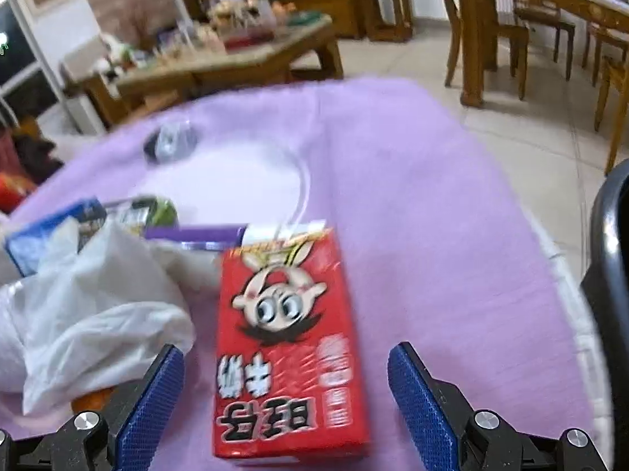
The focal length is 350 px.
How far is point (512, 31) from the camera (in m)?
1.251
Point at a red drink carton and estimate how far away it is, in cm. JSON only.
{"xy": [289, 345], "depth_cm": 11.2}
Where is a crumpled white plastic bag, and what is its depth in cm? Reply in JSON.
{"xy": [96, 301], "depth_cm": 12.9}
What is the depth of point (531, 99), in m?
1.436
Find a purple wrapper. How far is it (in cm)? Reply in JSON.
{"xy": [197, 232], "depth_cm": 17.3}
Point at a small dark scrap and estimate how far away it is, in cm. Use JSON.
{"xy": [171, 141], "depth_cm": 29.1}
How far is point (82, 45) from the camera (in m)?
2.519
